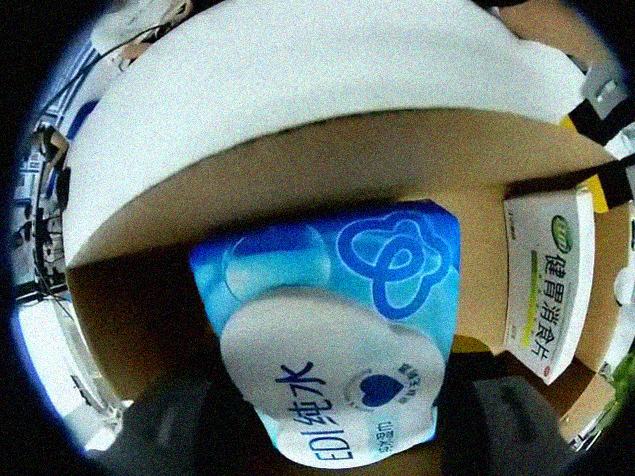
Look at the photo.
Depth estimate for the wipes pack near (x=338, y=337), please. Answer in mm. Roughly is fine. 54 mm
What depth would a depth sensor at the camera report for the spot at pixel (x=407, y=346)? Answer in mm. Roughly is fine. 55 mm
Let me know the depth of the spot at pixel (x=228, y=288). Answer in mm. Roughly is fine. 65 mm
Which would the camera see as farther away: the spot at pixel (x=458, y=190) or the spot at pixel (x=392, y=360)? The spot at pixel (x=458, y=190)
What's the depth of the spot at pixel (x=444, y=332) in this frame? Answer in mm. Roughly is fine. 62 mm
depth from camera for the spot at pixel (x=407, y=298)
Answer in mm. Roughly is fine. 61 mm
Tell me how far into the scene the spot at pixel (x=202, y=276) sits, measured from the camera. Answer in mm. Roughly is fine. 66 mm
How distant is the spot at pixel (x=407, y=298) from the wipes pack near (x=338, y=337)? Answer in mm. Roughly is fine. 24 mm
